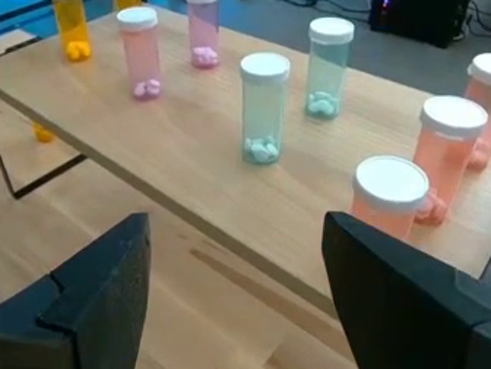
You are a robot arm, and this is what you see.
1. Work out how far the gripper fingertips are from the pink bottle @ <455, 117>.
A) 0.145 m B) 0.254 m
A
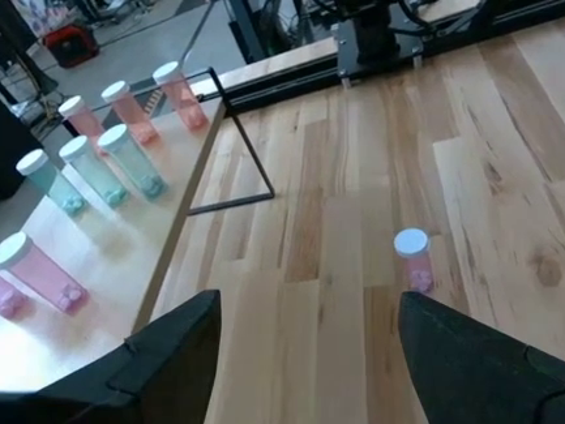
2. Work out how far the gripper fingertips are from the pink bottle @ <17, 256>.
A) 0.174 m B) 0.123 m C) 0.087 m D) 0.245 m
D
